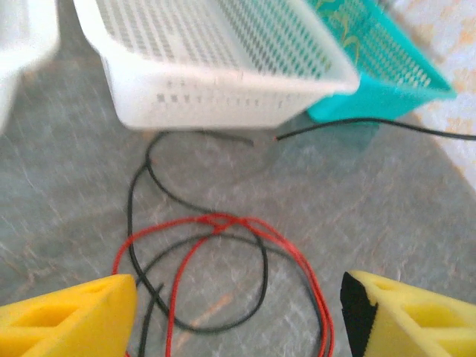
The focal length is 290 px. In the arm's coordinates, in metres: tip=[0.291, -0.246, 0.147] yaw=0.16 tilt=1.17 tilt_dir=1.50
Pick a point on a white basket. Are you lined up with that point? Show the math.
White basket: at (28, 21)
Spot straight below the gripper: (145, 345)
Gap right in the picture ≈ -0.110 m
Gap up in the picture ≈ 0.131 m
Picture right, in the arm's axes = (cos(yaw), sin(yaw)) = (cos(0.16), sin(0.16)) = (0.987, 0.159)
Picture up, in the arm's axes = (-sin(yaw), cos(yaw)) = (-0.159, 0.987)
Move = gap right × picture right + gap up × picture up = -0.110 × (0.987, 0.159) + 0.131 × (-0.159, 0.987) = (-0.129, 0.112) m
Target = tip + move = (0.291, -0.246) + (-0.129, 0.112) = (0.162, -0.134) m
Length of the move = √((-0.129)² + 0.112²) = 0.171 m
Lined up (within 0.02 m)? 0.171 ≥ 0.02, so no
